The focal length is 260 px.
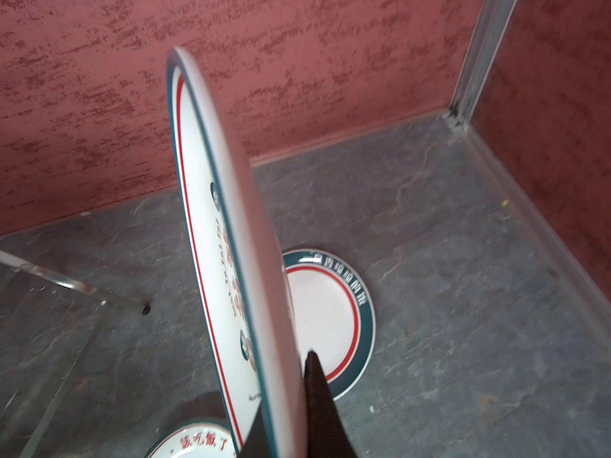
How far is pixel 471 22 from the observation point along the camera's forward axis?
0.438 metres

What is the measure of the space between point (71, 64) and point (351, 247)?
51.2cm

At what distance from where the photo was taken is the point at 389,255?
419mm

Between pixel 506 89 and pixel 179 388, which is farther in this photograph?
pixel 506 89

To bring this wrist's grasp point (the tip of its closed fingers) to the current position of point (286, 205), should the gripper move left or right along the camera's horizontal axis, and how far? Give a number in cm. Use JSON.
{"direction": "left", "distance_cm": 3.1}

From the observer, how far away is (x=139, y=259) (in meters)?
0.501

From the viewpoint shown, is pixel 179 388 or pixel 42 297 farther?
pixel 42 297

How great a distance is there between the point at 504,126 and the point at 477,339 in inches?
14.47

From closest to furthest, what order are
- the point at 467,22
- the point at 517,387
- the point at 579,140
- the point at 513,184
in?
the point at 517,387, the point at 579,140, the point at 467,22, the point at 513,184

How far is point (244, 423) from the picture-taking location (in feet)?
0.525

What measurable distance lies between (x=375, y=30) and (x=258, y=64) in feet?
0.643

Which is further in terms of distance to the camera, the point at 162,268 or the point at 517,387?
the point at 162,268

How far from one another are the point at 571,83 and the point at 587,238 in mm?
202

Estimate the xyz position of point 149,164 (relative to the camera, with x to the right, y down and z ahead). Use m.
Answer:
(-0.345, -0.134, 0.548)

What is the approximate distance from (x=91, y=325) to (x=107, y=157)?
31.1 cm

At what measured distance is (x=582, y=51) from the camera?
1.102 feet

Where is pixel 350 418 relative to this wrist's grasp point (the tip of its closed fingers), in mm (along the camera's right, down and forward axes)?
(61, 172, 233)

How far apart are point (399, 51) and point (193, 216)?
45.5cm

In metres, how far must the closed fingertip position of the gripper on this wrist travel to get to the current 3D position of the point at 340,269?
0.310

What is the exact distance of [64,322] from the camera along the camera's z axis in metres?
0.462

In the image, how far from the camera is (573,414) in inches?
11.83

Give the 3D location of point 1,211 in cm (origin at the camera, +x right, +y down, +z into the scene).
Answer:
(-73.2, -4.0, 58.1)

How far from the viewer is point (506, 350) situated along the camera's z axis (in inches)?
13.27

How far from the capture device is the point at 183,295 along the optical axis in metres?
0.446

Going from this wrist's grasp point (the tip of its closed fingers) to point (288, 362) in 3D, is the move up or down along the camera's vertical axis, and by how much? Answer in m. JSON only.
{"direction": "up", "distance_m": 0.019}

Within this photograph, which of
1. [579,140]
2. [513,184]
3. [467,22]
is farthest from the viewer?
[513,184]

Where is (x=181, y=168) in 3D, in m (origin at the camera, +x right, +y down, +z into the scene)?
(-0.085, -0.039, 0.171)
